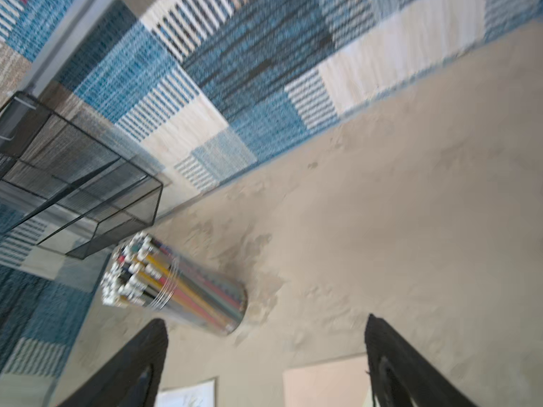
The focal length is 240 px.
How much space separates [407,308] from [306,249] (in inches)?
5.94

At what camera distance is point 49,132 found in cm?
52.4

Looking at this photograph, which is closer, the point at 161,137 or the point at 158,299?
the point at 158,299

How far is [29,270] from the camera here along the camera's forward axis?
656 mm

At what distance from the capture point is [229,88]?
470 mm

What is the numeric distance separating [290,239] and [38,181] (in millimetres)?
688

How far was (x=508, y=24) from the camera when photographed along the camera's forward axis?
38.3cm

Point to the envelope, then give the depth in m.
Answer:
[324,390], 0.272 m

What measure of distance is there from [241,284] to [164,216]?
41.2 centimetres

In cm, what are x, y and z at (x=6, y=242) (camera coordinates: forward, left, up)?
(63.5, 71.6, -9.7)

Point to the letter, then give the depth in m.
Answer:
(188, 397), 0.363 m

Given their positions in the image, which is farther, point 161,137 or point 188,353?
point 161,137

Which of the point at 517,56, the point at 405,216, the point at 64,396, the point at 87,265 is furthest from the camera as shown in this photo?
the point at 87,265

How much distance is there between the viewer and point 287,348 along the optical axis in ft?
1.04

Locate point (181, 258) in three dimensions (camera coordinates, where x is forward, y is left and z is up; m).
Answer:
(0.316, 0.119, -0.068)

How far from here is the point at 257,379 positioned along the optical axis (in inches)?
12.54

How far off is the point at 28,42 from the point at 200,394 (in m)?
0.60

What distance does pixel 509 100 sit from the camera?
1.052 ft

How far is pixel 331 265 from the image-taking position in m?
0.34
